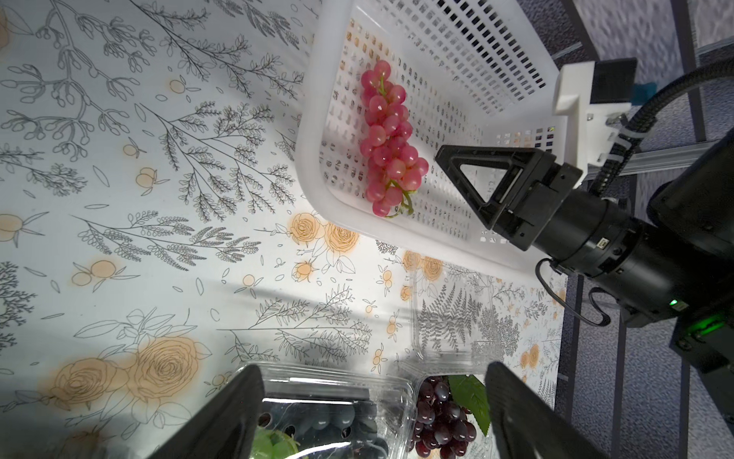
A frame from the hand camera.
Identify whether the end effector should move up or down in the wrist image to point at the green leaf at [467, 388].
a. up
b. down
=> b
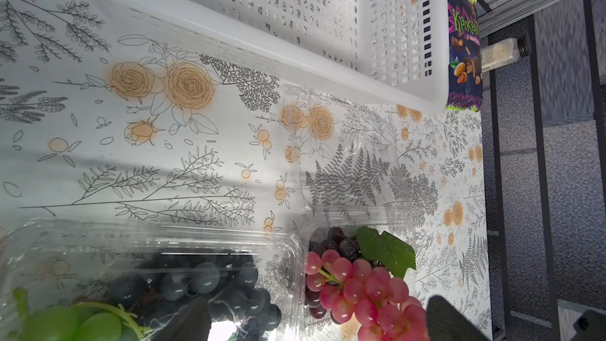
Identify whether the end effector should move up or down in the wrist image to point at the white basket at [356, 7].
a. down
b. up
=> b
